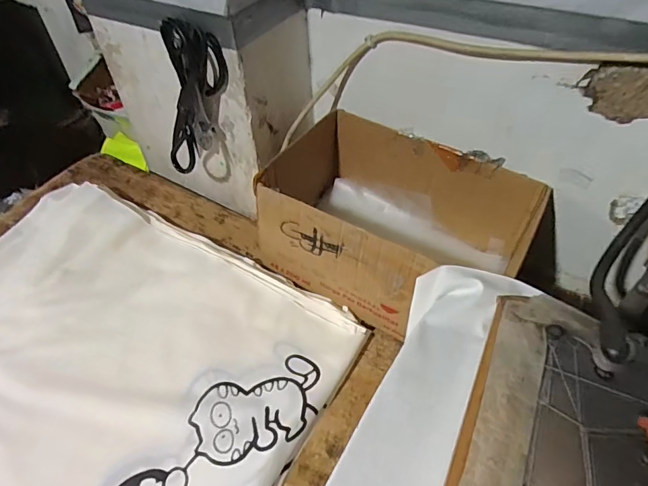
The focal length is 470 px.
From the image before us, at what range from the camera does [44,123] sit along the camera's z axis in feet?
3.871

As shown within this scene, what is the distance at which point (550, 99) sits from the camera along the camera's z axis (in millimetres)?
609

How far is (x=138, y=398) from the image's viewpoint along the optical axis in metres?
0.641

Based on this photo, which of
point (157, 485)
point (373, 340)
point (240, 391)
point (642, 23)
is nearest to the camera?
point (642, 23)

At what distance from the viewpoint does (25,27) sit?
1.068 meters

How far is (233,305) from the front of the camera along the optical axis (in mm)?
722

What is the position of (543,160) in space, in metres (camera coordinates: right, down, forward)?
(0.312, -0.118, 0.670)

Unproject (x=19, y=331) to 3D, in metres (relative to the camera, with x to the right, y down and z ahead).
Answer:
(-0.428, 0.124, 0.662)

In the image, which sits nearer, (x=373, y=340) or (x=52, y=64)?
(x=373, y=340)

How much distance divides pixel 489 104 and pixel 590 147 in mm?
144

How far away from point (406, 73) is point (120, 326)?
566 mm

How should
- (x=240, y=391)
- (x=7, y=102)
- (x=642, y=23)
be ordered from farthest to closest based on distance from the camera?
(x=7, y=102) > (x=240, y=391) > (x=642, y=23)

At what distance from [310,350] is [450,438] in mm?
279

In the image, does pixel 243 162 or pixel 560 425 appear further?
pixel 243 162

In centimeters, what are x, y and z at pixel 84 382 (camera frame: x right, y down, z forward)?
(-32.6, 19.1, 64.2)

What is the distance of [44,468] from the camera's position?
23.08 inches

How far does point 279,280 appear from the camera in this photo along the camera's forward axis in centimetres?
75.9

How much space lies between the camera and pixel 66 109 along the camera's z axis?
1228mm

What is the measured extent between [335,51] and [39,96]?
81.1cm

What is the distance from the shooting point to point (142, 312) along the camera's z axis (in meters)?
0.708

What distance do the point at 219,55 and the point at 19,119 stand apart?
0.712 metres

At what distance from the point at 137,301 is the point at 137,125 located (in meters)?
0.359

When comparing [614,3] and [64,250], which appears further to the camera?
[64,250]
